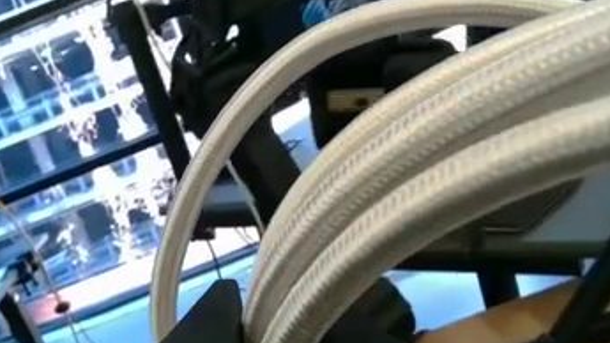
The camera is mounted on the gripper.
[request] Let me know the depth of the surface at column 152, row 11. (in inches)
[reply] It's about 40.4in away.
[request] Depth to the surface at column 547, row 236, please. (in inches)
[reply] Around 28.2in.
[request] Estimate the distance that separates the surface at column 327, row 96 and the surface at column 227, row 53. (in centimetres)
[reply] Roughly 23.1cm.
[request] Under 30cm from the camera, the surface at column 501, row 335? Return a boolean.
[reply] False
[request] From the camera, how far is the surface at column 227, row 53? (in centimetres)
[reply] Looks like 48.9cm.
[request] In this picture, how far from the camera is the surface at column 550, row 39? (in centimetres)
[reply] Close to 7.6cm.
